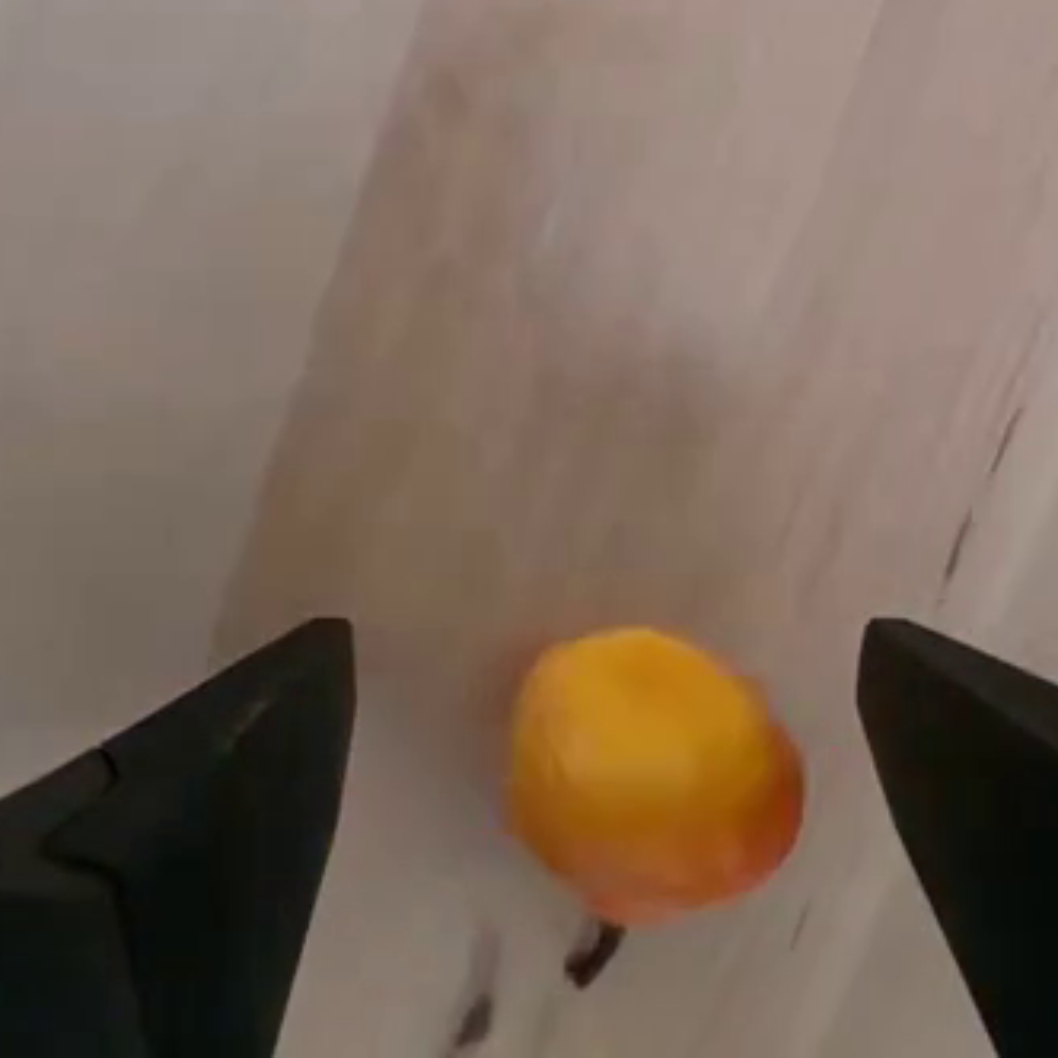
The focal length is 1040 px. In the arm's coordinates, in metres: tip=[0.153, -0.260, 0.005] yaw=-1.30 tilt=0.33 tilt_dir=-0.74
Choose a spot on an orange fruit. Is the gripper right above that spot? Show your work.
Orange fruit: at (654, 772)
Spot straight below the gripper: (616, 674)
Gap right in the image ≈ -0.001 m
Gap up in the image ≈ -0.006 m
Image right, in the arm's axes = (cos(yaw), sin(yaw)) = (cos(-1.30), sin(-1.30)) = (0.267, -0.964)
Image up, in the arm's axes = (-sin(yaw), cos(yaw)) = (0.964, 0.267)
Move = gap right × image right + gap up × image up = -0.001 × (0.267, -0.964) + (-0.006) × (0.964, 0.267) = (-0.006, -0.001) m
New position = tip + move = (0.153, -0.260) + (-0.006, -0.001) = (0.147, -0.261) m
Distance to move = √((-0.006)² + (-0.001)²) = 0.006 m
Lined up (within 0.02 m)? 0.006 < 0.02, so yes
